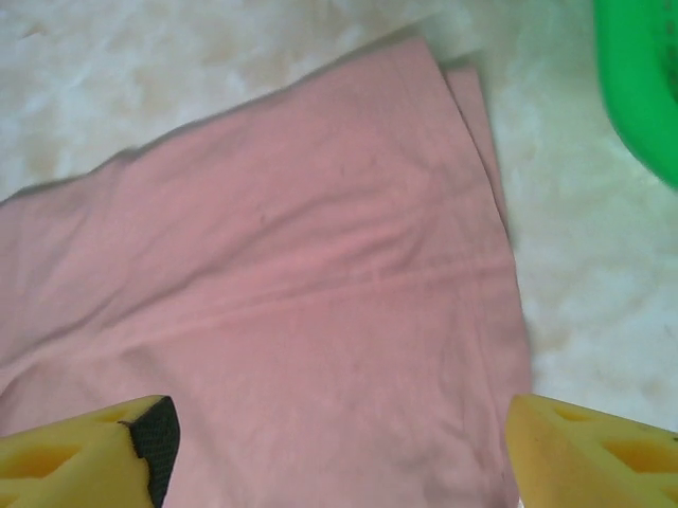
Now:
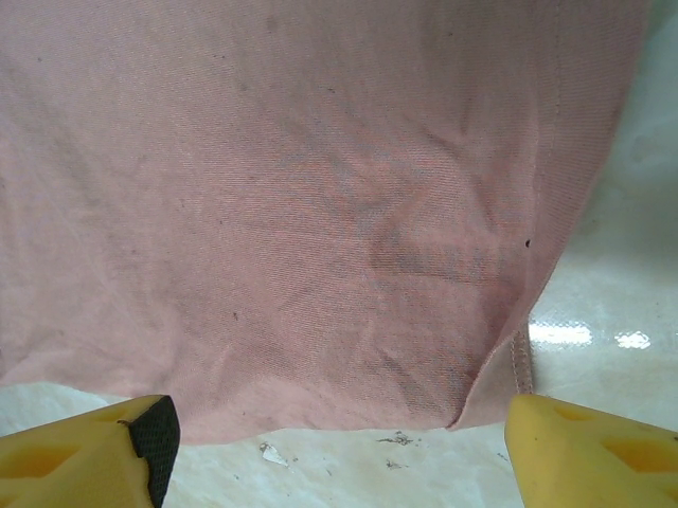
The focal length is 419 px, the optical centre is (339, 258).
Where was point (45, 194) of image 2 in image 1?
hidden
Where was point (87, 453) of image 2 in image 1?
on the gripper
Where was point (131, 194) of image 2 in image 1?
[243, 451]
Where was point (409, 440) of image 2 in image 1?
out of view
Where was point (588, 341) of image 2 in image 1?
out of view
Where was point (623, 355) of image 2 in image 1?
out of view
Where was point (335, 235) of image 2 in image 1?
[393, 476]
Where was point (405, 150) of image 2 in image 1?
[432, 430]
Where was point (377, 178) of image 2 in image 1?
[417, 443]
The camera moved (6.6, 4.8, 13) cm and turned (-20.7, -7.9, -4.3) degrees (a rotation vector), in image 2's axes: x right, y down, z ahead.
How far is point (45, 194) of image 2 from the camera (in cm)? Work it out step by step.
Match in image 1: hidden, so can't triangulate
Estimated depth ≈ 22.0 cm
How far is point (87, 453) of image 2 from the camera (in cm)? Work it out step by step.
Match in image 1: it moves with the camera, so can't triangulate
Estimated depth ≈ 6.6 cm
